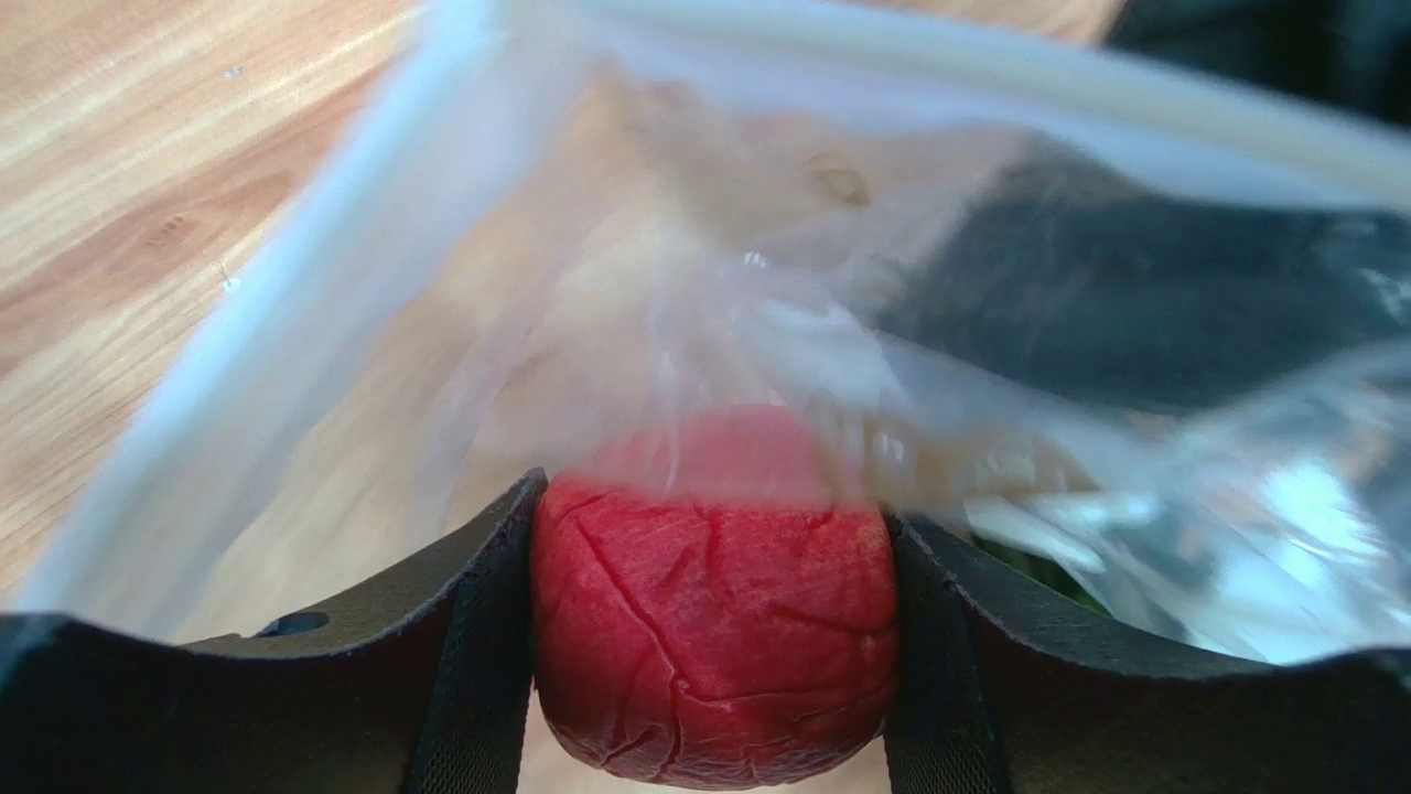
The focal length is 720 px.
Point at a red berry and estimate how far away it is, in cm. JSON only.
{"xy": [712, 636], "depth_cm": 10.0}
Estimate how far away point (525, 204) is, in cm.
16.8
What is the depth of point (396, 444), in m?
0.161
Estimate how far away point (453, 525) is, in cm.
16.5
